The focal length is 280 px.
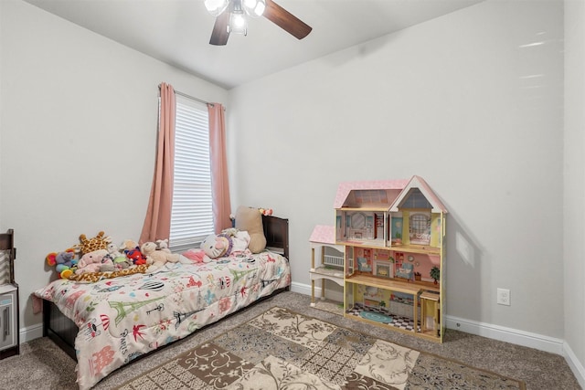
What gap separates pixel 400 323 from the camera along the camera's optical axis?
2375mm

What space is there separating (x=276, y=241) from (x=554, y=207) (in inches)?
99.4

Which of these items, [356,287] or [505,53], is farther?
[356,287]

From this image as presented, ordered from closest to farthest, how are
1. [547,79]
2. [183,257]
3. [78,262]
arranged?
[547,79] < [78,262] < [183,257]

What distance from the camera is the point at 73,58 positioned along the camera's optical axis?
97.3 inches

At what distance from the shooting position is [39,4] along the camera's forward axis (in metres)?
2.23

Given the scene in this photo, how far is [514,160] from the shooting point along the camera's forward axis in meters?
2.11

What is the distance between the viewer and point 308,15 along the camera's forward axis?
2395 millimetres

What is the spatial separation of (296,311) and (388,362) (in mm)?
1015

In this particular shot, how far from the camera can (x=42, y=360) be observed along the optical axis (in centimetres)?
192

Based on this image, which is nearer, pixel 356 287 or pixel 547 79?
pixel 547 79

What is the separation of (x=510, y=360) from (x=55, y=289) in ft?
10.7

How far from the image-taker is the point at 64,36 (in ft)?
7.93

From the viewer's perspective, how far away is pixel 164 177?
121 inches

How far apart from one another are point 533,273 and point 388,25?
2319mm

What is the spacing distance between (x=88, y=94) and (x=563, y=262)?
4.02 metres

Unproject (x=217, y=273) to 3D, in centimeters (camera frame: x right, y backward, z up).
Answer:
(-67, -249, -69)

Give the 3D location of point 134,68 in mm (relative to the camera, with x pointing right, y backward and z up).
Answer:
(-1620, -2902, 1296)

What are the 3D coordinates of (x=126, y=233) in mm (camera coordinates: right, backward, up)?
(-1660, -2826, -384)

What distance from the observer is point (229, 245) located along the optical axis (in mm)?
3043

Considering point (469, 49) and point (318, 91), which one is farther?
point (318, 91)

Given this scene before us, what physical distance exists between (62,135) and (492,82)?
11.6 ft

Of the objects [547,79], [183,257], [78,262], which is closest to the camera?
[547,79]
